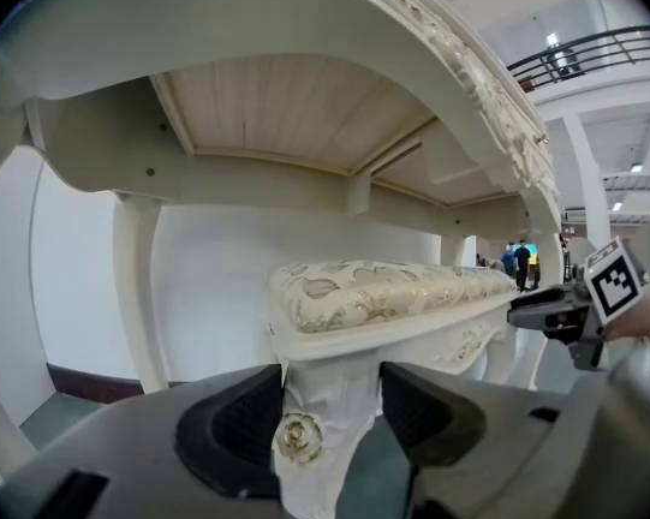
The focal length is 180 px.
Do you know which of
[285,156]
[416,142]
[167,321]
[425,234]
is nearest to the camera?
[416,142]

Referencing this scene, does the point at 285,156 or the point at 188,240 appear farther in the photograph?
the point at 188,240

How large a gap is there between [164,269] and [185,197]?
186 millimetres

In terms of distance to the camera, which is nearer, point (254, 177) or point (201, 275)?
point (254, 177)

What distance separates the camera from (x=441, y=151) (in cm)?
17.5

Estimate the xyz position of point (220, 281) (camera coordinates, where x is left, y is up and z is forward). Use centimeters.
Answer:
(24.5, -4.9, 38.9)

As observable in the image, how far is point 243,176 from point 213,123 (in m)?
0.12

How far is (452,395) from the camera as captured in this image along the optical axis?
0.151 feet

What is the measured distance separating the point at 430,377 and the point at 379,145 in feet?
1.02

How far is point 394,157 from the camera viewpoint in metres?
0.28

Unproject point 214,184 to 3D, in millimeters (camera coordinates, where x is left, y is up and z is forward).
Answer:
(201, 140, 294)

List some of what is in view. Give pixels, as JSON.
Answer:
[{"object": "far-off people", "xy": [524, 258]}]

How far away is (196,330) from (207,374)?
0.421ft

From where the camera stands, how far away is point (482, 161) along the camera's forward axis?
10.8cm

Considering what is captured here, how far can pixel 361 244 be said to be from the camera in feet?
1.71

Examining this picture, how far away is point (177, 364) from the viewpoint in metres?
0.35

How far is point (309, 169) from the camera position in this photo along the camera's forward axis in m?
0.35

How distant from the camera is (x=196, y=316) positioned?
368mm
